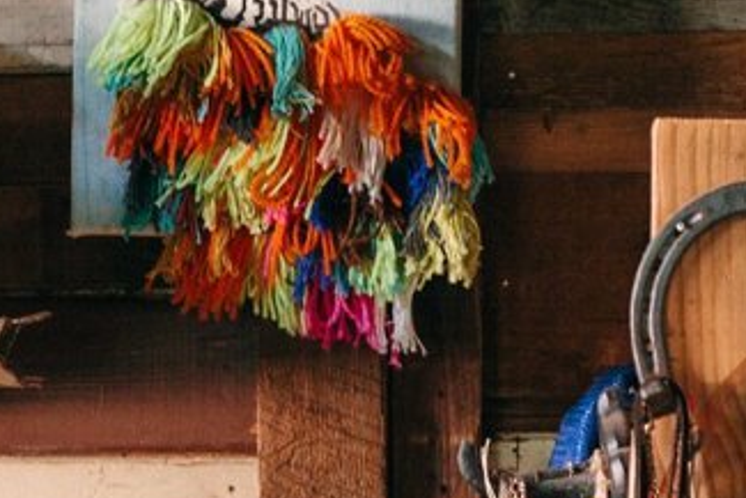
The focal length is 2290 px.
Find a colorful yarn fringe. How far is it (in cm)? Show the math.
Position in the image: (290, 170)
Endpoints: (97, 51), (473, 276)
Apparent span = sqrt((473 - 97)**2 + (276 - 51)**2) = 438 px
Real span ~ 32.7 cm
Depth = focal length * real span / apparent span = 2290 * 32.7 / 438 = 171.0 cm
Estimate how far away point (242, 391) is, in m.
1.833
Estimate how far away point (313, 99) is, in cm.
169.5
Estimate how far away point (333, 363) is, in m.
1.795
